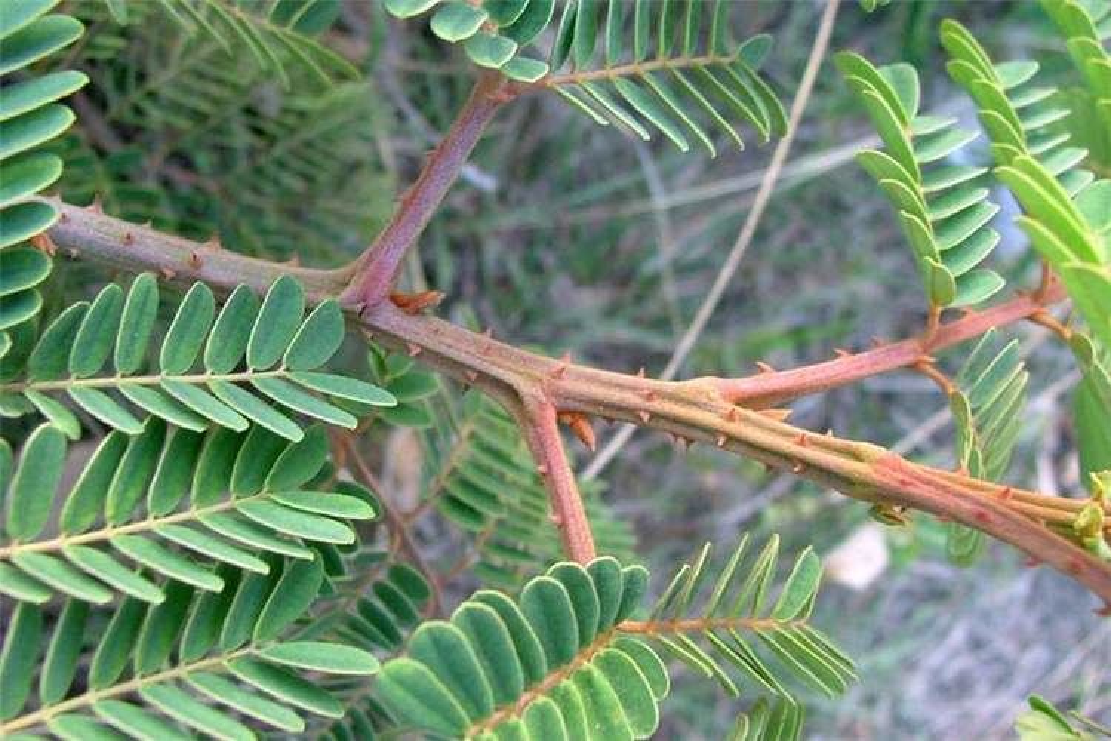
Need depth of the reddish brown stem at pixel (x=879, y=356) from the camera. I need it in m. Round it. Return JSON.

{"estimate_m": 0.27}

